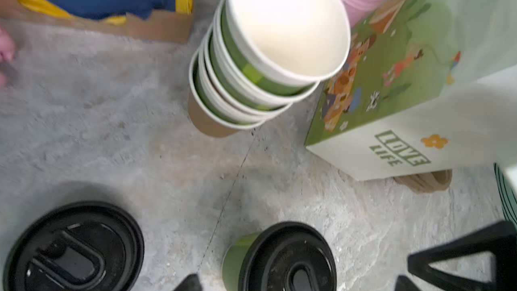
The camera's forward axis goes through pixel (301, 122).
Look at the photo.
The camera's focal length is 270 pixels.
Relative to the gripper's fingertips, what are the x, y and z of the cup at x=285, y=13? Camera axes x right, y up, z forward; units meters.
(-0.008, 0.134, 0.110)
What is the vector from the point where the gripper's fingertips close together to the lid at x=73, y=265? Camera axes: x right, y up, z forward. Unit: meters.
(-0.168, -0.043, 0.110)
